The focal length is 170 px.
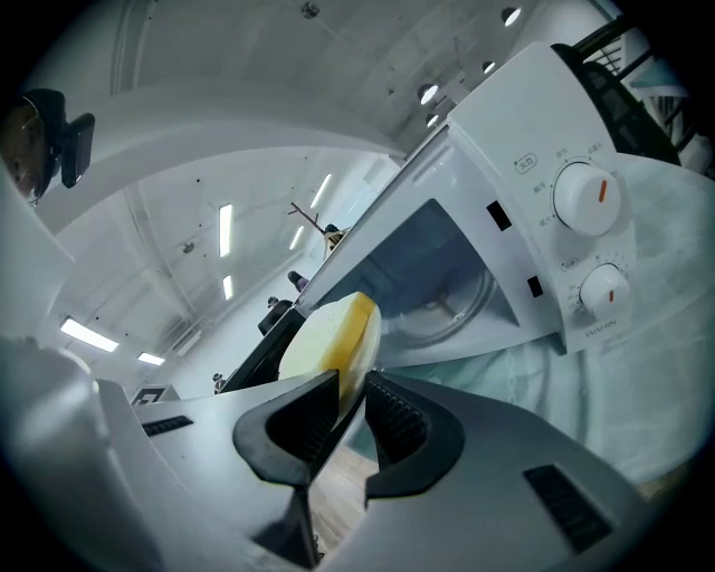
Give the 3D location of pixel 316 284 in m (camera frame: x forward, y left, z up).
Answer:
(0.250, 0.059, 0.002)

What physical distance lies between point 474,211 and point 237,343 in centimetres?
557.3

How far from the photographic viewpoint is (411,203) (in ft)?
0.41

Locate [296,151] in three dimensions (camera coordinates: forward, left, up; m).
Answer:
(2.966, 1.279, 2.898)

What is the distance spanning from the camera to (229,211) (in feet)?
6.90

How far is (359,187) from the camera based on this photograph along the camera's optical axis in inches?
183.04

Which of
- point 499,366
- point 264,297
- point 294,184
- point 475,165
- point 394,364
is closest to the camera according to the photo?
point 475,165

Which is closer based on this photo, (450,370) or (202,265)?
(450,370)

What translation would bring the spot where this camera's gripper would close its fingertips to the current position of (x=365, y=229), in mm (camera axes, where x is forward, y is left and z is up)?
(51, -17, 107)

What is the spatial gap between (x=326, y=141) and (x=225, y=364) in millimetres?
5507

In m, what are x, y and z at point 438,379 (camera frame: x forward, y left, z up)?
(0.237, -0.133, -0.151)

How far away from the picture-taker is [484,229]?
4.31 inches

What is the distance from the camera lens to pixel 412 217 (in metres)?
0.14

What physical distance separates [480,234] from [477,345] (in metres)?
0.16

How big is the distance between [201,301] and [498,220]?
540.9cm

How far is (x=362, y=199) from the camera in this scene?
4.76 m

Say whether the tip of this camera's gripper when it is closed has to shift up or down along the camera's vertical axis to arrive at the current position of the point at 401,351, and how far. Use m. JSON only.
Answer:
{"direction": "down", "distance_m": 0.066}

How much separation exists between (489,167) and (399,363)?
326mm

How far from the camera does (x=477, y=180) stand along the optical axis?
0.292 feet

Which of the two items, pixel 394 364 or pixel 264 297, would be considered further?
pixel 264 297

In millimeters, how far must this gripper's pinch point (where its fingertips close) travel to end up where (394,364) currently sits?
253

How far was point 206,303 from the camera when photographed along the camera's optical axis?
146.25 inches

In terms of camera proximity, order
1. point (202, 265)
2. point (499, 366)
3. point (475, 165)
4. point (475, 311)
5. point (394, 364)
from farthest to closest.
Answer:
1. point (202, 265)
2. point (394, 364)
3. point (475, 311)
4. point (499, 366)
5. point (475, 165)

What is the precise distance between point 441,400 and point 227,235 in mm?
3412

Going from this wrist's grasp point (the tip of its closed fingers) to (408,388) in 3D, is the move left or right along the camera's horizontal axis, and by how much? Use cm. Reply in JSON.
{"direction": "right", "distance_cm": 3.3}

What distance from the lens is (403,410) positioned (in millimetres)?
66

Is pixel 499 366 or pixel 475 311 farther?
pixel 475 311
